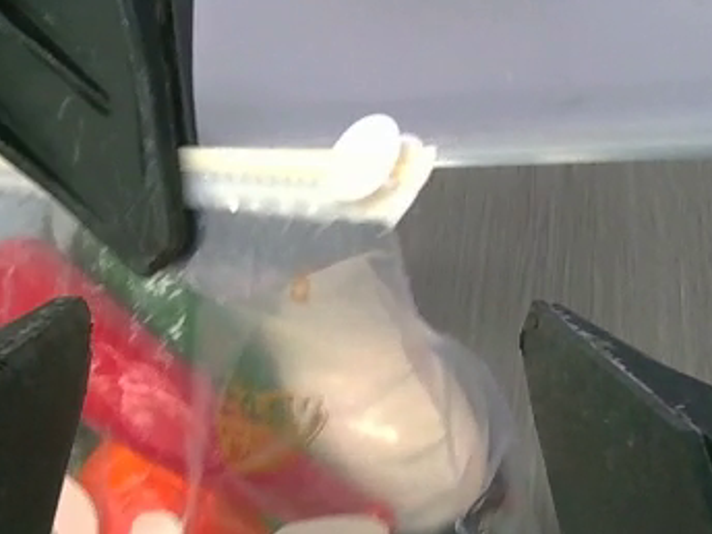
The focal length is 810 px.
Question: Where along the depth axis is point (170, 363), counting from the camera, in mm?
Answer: About 184 mm

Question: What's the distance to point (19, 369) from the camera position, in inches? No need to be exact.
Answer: About 5 in

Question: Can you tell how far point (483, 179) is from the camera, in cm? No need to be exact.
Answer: About 51 cm

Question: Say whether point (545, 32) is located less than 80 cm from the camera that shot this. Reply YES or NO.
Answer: YES

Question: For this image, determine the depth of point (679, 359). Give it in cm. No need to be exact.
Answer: About 40 cm

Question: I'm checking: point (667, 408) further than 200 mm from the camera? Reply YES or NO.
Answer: NO

